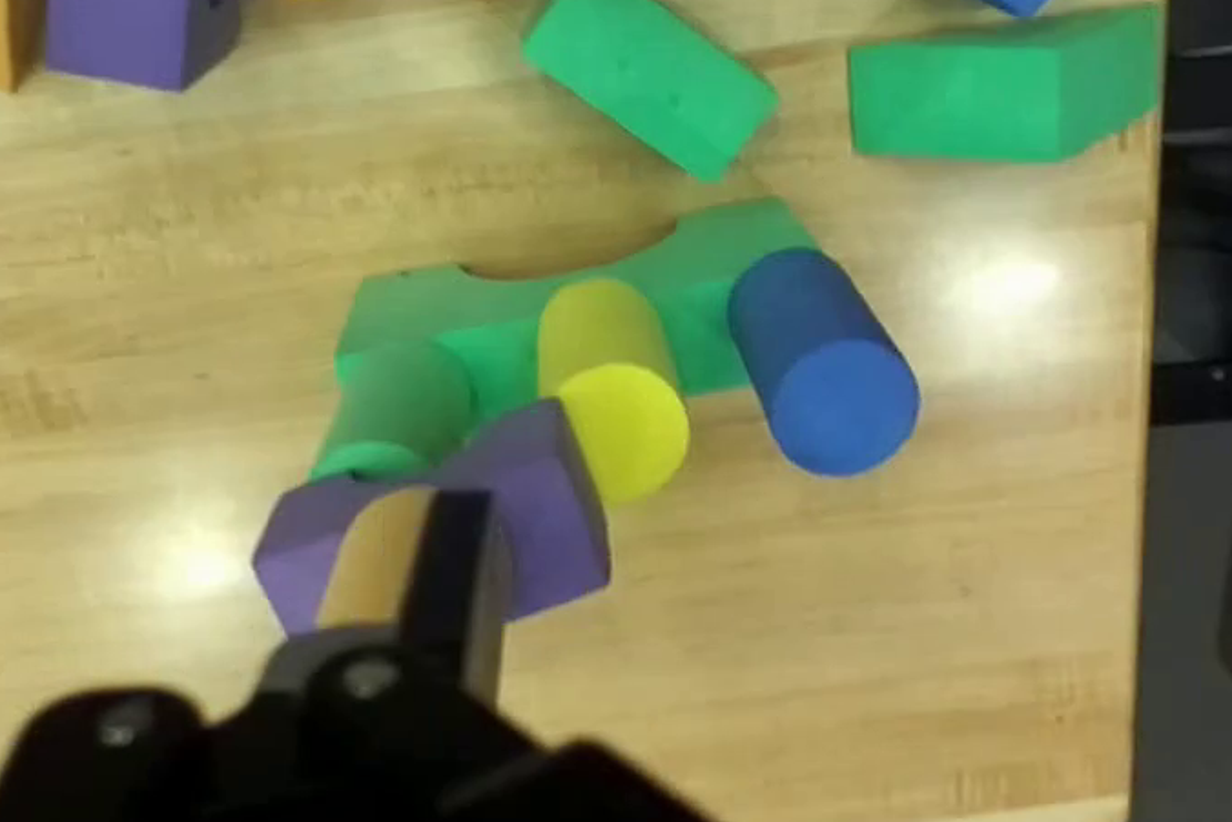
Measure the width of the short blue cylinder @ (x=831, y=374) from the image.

3.5 cm

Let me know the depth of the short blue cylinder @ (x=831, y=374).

32.8 cm

